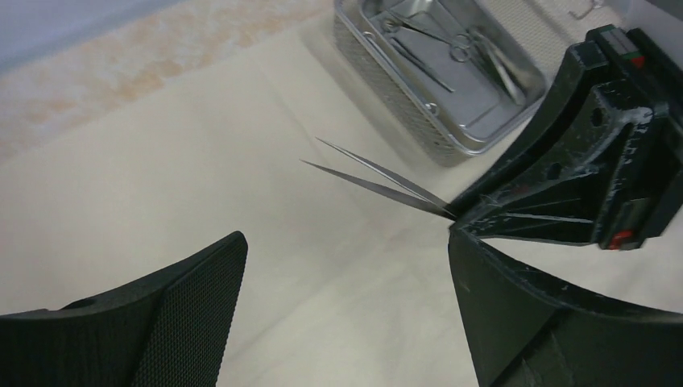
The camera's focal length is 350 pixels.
Question: Along the direction of approach, how far does the scissors at [461, 42] lie ahead of the tips, in cm?
Answer: About 39.9 cm.

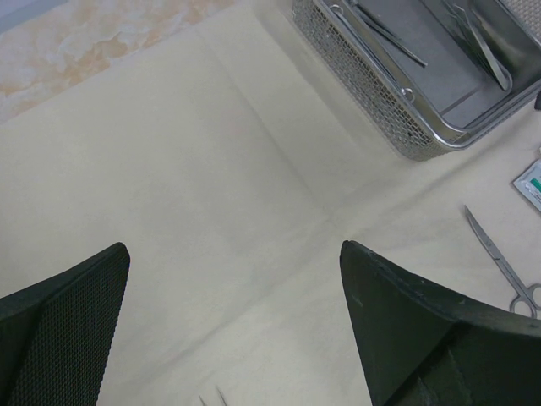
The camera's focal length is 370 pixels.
Question: Along the direction of approach, how far does the cloth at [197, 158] lie ahead of the tips, in cm?
Answer: About 20.3 cm.

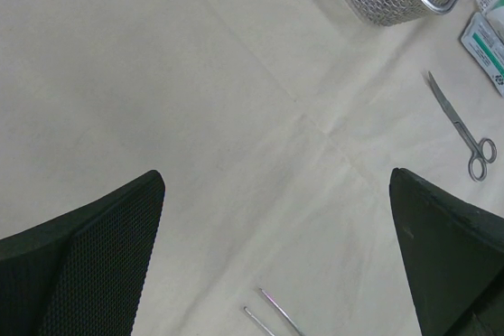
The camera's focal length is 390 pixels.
Question: Along the direction of approach, how far does the cloth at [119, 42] lie ahead of the tips, in cm?
Answer: About 12.7 cm.

